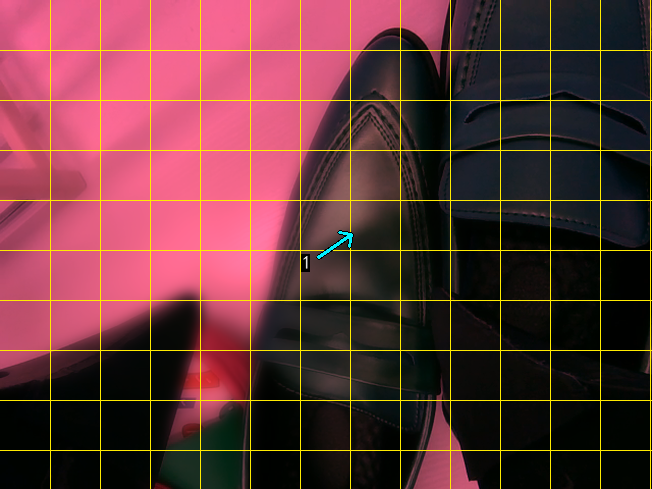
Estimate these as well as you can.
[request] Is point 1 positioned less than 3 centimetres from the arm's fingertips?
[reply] No.
